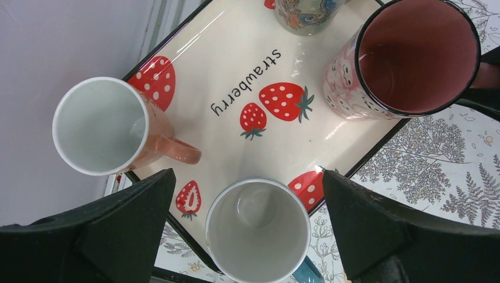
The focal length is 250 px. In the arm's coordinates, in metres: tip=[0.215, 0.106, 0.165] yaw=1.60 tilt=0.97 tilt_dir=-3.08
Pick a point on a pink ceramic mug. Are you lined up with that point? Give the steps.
Pink ceramic mug: at (113, 129)
Where the gripper would land if lowered vertically: (255, 173)
Gap right in the picture ≈ -0.155 m
Gap up in the picture ≈ 0.048 m
Picture right, in the arm's axes = (cos(yaw), sin(yaw)) = (cos(1.60), sin(1.60)) = (-0.029, 1.000)
Picture up, in the arm's axes = (-sin(yaw), cos(yaw)) = (-1.000, -0.029)
Move = gap right * picture right + gap up * picture up = -0.155 * (-0.029, 1.000) + 0.048 * (-1.000, -0.029) = (-0.044, -0.156) m
Target = tip + move = (0.215, 0.106) + (-0.044, -0.156) = (0.171, -0.050) m
Length of the move = sqrt((-0.044)^2 + (-0.156)^2) = 0.162 m
Lined up (within 0.02 m)? 0.162 >= 0.02, so no
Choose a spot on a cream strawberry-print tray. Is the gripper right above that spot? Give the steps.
Cream strawberry-print tray: at (232, 78)
Where the gripper would land if lowered vertically: (255, 173)
Gap right in the picture ≈ -0.029 m
Gap up in the picture ≈ 0.115 m
Picture right, in the arm's axes = (cos(yaw), sin(yaw)) = (cos(1.60), sin(1.60)) = (-0.029, 1.000)
Picture up, in the arm's axes = (-sin(yaw), cos(yaw)) = (-1.000, -0.029)
Move = gap right * picture right + gap up * picture up = -0.029 * (-0.029, 1.000) + 0.115 * (-1.000, -0.029) = (-0.114, -0.032) m
Target = tip + move = (0.215, 0.106) + (-0.114, -0.032) = (0.101, 0.074) m
Length of the move = sqrt((-0.114)^2 + (-0.032)^2) = 0.118 m
Lined up (within 0.02 m)? 0.118 >= 0.02, so no
